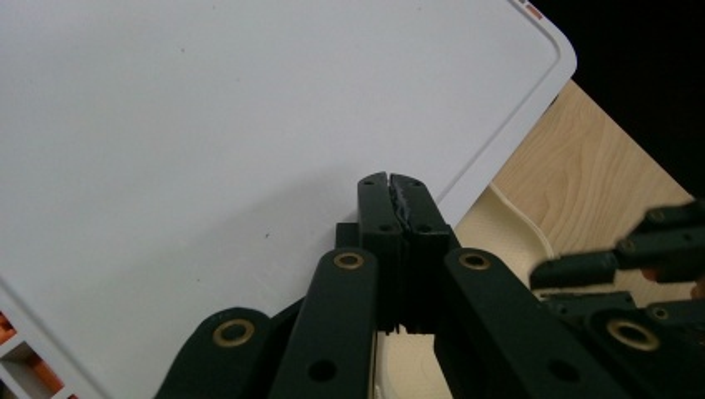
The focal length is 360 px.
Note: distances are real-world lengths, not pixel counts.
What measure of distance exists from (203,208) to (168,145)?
2.2 cm

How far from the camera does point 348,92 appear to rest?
0.423ft

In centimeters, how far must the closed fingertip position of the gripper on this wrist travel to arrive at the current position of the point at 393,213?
2.6

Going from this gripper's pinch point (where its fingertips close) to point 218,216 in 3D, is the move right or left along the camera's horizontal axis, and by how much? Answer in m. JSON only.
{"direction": "left", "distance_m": 0.047}

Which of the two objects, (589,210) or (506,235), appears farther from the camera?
(589,210)

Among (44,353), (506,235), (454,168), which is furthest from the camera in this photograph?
(506,235)

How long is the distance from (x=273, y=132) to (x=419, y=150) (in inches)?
2.01

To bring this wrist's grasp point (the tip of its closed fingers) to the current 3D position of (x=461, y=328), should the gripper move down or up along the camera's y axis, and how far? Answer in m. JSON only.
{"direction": "down", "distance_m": 0.017}

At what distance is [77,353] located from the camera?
0.249 feet

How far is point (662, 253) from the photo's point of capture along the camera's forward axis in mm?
166

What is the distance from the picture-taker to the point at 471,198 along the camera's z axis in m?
0.125

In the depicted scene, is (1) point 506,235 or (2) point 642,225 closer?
(2) point 642,225

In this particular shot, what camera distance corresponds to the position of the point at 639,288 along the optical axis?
36.8 centimetres

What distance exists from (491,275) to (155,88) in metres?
0.106

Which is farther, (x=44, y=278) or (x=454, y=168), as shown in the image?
(x=454, y=168)

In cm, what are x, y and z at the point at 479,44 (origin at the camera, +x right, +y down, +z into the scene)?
(5.8, -7.0, 16.2)

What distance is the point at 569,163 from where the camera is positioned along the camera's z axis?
413 millimetres

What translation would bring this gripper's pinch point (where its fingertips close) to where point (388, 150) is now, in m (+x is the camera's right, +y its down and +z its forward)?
(0.002, -0.023, 0.011)

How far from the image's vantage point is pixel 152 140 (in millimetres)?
101

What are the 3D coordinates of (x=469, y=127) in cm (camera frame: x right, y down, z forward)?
(4.6, -2.8, 13.9)

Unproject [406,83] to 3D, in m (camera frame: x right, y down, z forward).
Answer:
(0.022, -0.044, 0.139)

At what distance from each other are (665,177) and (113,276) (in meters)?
0.598

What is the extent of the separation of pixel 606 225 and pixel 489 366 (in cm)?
42.6

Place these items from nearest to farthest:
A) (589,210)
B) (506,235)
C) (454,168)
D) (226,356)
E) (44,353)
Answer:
(226,356), (44,353), (454,168), (506,235), (589,210)

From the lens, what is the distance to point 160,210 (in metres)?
0.095

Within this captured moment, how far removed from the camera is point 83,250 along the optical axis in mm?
85

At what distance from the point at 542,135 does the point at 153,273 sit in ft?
1.438
